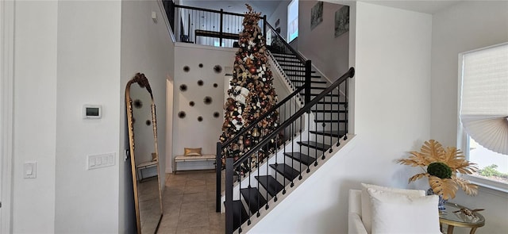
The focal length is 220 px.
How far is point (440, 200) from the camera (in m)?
2.053
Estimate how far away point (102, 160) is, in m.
1.833
